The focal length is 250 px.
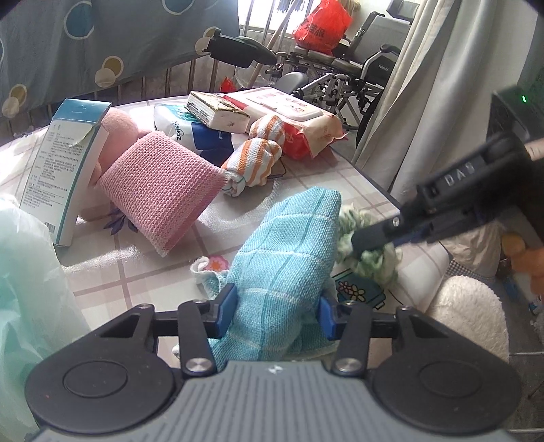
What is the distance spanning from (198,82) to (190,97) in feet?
4.449

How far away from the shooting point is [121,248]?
18.6 cm

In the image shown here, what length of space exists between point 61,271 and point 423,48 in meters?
1.115

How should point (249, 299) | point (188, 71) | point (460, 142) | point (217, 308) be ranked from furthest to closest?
point (188, 71) → point (460, 142) → point (249, 299) → point (217, 308)

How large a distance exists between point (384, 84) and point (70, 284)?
132.4 cm

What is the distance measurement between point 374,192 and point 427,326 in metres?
0.286

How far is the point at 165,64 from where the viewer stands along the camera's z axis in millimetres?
1084

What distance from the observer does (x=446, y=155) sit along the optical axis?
2.653 ft

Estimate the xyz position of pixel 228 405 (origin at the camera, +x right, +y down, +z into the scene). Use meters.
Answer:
(-0.011, 0.039, 0.047)

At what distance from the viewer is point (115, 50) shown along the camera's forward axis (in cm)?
84.1

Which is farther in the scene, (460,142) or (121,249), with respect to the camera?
(460,142)

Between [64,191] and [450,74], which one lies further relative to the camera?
[450,74]

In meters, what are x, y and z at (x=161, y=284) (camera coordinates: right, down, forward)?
(-0.087, 0.041, 0.175)

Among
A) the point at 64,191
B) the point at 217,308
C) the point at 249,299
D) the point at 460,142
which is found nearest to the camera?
the point at 217,308

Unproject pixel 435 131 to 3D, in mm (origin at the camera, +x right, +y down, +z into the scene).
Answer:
(589, -368, 757)

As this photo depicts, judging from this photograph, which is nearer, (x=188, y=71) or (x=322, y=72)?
(x=322, y=72)

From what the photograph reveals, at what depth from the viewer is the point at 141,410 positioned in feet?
0.131

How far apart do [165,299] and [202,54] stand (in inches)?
58.93

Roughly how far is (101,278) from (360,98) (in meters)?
1.189

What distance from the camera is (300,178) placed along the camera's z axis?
0.317 m

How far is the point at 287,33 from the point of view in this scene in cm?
131.5

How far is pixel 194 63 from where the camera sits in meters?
1.216

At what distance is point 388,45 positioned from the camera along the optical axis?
82.6 cm
